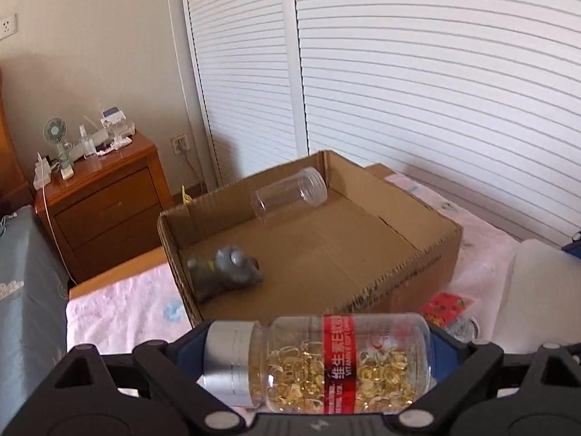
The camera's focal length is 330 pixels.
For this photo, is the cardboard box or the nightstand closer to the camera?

The cardboard box, I think.

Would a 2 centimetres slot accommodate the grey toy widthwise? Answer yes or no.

no

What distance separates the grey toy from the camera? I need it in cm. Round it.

Its depth is about 32 centimetres.

